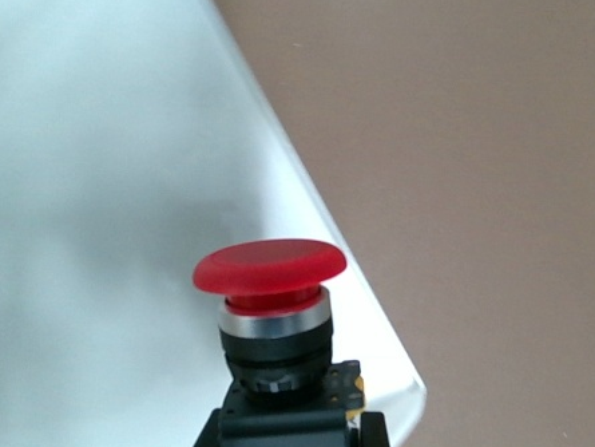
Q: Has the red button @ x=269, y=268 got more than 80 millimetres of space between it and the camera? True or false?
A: true
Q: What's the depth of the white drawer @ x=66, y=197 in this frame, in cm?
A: about 31.7 centimetres
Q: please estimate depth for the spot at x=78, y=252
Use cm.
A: about 31.6 centimetres
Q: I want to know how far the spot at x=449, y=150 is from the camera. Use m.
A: about 0.376 metres
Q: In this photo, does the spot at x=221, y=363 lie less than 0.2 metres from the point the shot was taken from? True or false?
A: false
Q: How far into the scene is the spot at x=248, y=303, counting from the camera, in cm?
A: about 13.1 centimetres
